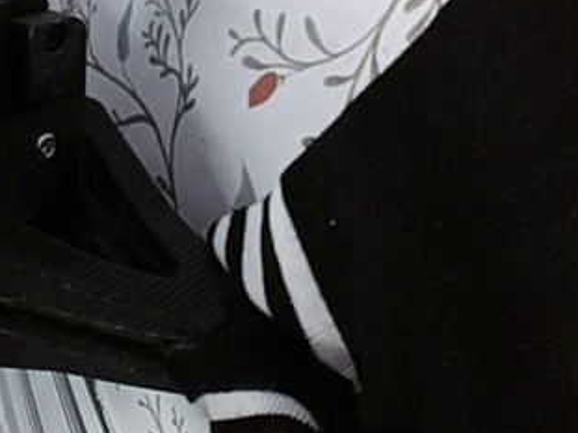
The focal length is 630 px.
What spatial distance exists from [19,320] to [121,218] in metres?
0.032

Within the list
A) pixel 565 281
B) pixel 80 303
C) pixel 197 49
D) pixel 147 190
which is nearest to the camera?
pixel 565 281

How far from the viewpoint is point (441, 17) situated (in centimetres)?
10.1

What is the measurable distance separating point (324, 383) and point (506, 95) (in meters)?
0.054

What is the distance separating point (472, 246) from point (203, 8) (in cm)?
11.1

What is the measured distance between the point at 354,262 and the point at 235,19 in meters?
0.078

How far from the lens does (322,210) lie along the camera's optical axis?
114 millimetres

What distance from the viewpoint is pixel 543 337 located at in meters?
0.079

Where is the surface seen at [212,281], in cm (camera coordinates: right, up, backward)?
(-1.5, -1.3, -12.1)

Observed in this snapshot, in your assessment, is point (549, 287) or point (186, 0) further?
point (186, 0)

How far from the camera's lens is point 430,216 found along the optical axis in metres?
0.097

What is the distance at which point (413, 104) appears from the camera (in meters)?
0.102

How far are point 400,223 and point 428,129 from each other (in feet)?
0.052

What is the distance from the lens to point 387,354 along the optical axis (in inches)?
3.85

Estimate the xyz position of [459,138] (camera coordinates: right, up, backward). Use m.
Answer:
(0.026, 0.012, -0.094)

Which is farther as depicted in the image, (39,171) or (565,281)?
(39,171)

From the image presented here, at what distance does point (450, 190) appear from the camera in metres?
0.094

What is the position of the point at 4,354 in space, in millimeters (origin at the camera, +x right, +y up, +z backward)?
(-59, -30, -123)

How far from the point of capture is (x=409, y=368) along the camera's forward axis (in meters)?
0.094

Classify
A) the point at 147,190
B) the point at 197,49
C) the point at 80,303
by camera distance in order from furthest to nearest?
the point at 197,49 → the point at 147,190 → the point at 80,303

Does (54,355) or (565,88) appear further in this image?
(54,355)

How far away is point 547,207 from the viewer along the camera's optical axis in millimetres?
81

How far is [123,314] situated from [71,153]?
0.052m
